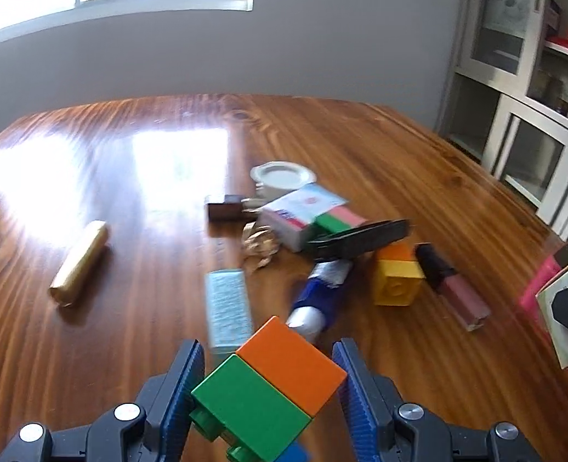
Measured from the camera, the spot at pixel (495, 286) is 291 mm away.
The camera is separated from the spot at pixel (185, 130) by 522 mm.
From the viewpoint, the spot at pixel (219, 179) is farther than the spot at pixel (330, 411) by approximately 212 mm.
